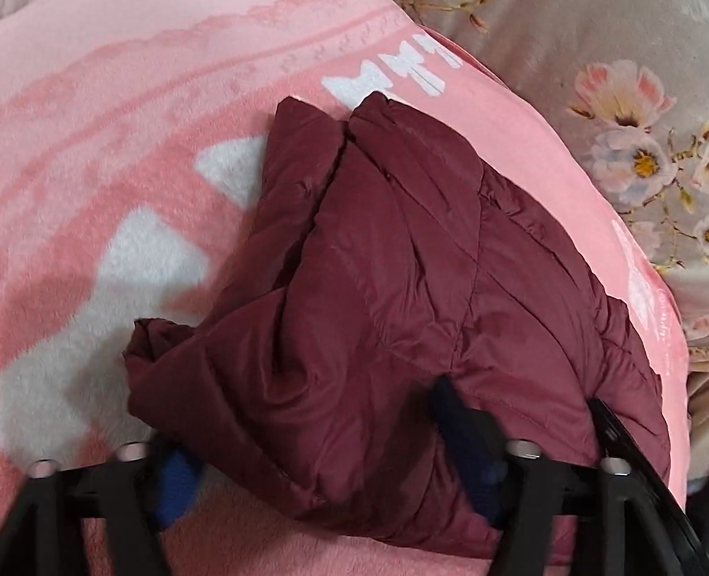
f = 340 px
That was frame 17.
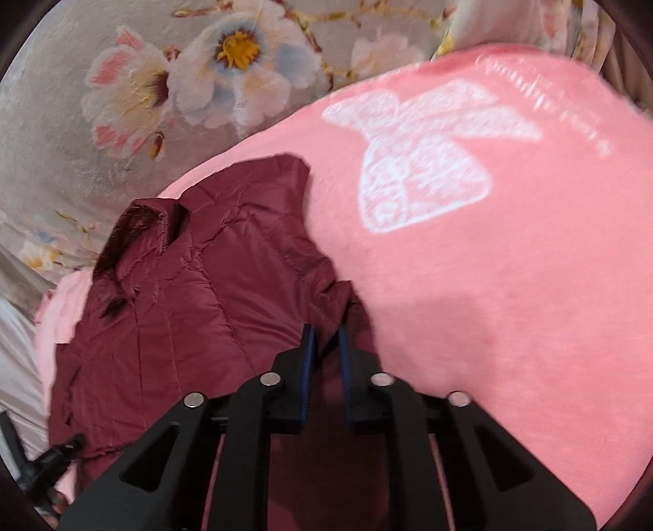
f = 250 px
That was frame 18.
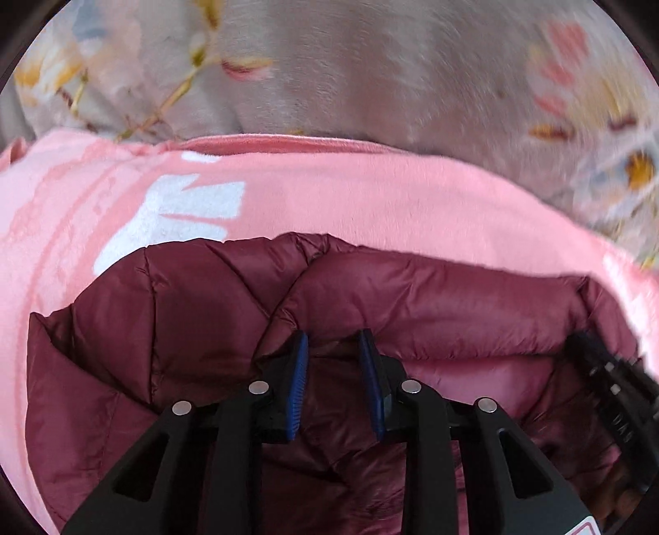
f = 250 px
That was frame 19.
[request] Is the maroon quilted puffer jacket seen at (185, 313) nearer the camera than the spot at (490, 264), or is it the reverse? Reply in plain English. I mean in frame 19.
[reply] Going with the maroon quilted puffer jacket seen at (185, 313).
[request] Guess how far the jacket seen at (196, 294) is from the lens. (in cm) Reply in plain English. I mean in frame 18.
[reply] Estimated at 17.6 cm.
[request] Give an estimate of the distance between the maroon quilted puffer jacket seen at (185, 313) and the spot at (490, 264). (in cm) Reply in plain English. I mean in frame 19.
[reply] About 18.1 cm apart.
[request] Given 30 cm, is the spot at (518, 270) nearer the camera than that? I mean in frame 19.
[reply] yep
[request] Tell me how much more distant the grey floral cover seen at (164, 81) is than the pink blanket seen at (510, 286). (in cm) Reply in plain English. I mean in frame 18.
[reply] Looks like 10.6 cm.
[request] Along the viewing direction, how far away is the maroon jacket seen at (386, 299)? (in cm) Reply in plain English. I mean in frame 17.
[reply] Roughly 11.8 cm.
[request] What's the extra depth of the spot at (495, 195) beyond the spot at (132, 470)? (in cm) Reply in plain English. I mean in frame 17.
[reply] Something like 14.0 cm.
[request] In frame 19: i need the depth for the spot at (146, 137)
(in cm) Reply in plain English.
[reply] 19.5 cm.
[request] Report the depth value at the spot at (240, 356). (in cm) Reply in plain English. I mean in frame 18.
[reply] Looks like 14.1 cm.
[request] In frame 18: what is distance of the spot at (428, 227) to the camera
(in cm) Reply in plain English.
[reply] Roughly 15.5 cm.
